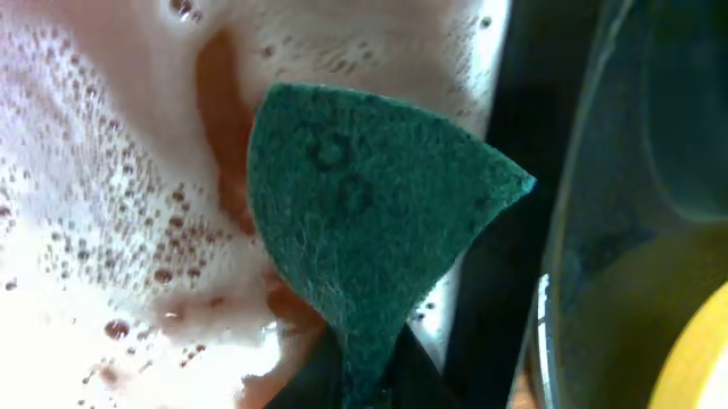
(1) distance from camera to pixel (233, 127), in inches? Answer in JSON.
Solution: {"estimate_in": 3.9}
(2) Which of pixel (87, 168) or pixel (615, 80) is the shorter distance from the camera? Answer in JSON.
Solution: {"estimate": "pixel (87, 168)"}
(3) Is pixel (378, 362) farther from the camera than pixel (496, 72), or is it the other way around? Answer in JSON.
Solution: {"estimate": "pixel (496, 72)"}
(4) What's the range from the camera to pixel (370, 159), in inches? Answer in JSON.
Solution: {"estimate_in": 3.0}
